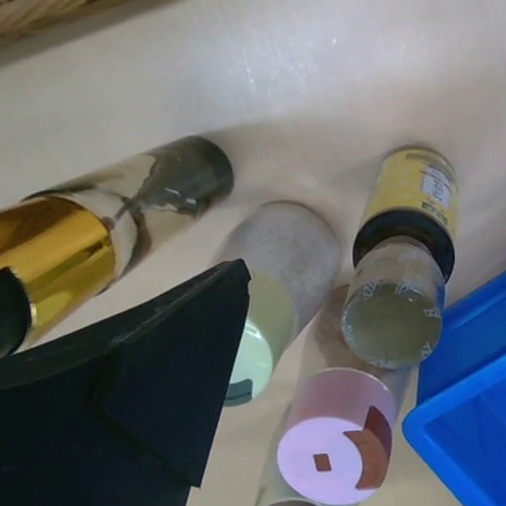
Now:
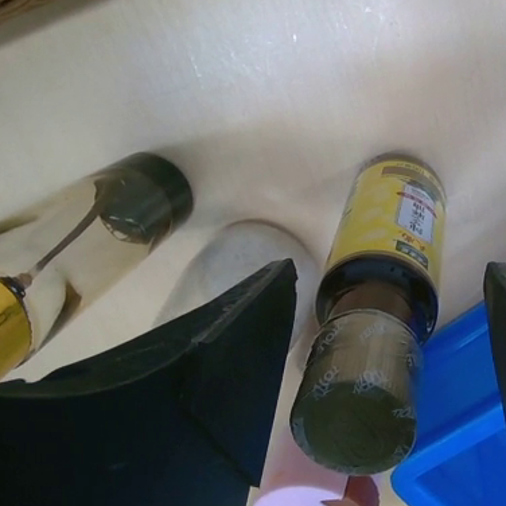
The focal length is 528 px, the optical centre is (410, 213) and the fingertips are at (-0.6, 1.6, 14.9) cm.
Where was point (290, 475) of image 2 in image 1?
[315, 409]
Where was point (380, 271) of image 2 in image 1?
[409, 220]
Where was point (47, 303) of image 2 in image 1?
[125, 243]
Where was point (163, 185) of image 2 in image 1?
[212, 163]
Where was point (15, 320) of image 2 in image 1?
[102, 252]
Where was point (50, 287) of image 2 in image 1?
[125, 233]
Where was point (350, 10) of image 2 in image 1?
[383, 20]
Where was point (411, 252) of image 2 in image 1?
[433, 211]
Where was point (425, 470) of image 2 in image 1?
[433, 418]
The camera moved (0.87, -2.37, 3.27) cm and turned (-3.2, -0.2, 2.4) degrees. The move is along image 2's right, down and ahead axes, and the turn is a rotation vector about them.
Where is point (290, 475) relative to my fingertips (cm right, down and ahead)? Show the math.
In image 1: (315, 409)
Lens distortion: small
With the camera's turn undone = (315, 409) rotated by (3.2, 0.2, -2.4) degrees = (326, 380)
Disparity in y = 380 - 475 = -95 px
Pixels from centre = 380 - 213 = 167 px
Depth = (focal length · move down - pixels from centre · move ahead) / disparity = (528 · (-2.37) - 167 · 3.27) / (-95) = (-1251.36 - 546.09) / (-95) = -1797.45 / (-95) = 18.9 cm
Right of the camera = (x - centre x) · depth / focal length = (290 - 410) · 18.9 / 528 = -4.3 cm
Down from the camera = (y - centre y) · depth / focal length = (475 - 213) · 18.9 / 528 = 9.4 cm
From the fingertips = (right, down, depth) - fingertips = (-4.3, 9.4, 18.9) - (-0.6, 1.6, 14.9) = (-3.7, 7.8, 4.0) cm
Between the fingers? no
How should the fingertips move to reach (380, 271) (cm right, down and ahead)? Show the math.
In image 1: (409, 220)
Lens distortion: small
With the camera's turn undone = (409, 220) rotated by (3.2, 0.2, -2.4) degrees = (411, 191)
Disparity in y = 191 - 271 = -80 px
Pixels from centre = 191 - 213 = -22 px
Depth = (focal length · move down - pixels from centre · move ahead) / disparity = (528 · (-2.37) - (-22) · 3.27) / (-80) = (-1251.36 - (-71.94)) / (-80) = -1179.42 / (-80) = 14.7 cm
Right of the camera = (x - centre x) · depth / focal length = (380 - 410) · 14.7 / 528 = -0.8 cm
Down from the camera = (y - centre y) · depth / focal length = (271 - 213) · 14.7 / 528 = 1.6 cm
From the fingertips = (right, down, depth) - fingertips = (-0.8, 1.6, 14.7) - (-0.6, 1.6, 14.9) = (-0.2, 0.0, -0.2) cm
Between the fingers? yes
